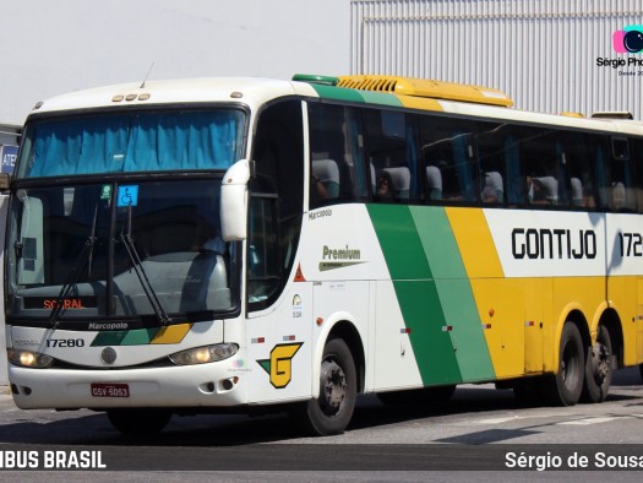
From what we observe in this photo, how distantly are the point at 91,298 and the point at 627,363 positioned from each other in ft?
30.0

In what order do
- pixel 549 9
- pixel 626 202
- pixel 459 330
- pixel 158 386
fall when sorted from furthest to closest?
pixel 549 9, pixel 626 202, pixel 459 330, pixel 158 386

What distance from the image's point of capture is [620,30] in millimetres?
37352

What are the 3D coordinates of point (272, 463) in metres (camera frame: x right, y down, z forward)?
(-0.39, 1.77, 12.90)

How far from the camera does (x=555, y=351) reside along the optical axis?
19329 mm

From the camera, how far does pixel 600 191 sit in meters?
20.6

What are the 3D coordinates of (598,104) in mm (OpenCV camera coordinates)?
(6407, -3161, 37506)

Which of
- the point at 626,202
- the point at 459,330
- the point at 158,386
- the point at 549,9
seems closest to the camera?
the point at 158,386

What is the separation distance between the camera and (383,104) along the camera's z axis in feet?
54.4

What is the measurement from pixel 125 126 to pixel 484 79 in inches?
946

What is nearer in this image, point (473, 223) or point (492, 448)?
point (492, 448)

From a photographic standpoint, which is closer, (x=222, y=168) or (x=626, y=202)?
(x=222, y=168)

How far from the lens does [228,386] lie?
13918 millimetres

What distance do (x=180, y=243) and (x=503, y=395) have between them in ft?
31.3

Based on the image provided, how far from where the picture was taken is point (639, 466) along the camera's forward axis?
12.8m

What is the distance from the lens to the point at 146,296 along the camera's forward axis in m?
14.1

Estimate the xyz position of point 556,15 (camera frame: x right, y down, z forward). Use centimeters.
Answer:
(545, -524, 3756)

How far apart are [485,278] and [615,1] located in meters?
20.8

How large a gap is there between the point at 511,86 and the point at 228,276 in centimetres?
2481

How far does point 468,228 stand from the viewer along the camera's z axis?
17791mm

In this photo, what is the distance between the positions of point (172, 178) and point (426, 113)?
157 inches

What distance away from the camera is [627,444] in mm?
14406

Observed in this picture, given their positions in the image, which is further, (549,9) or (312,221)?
(549,9)
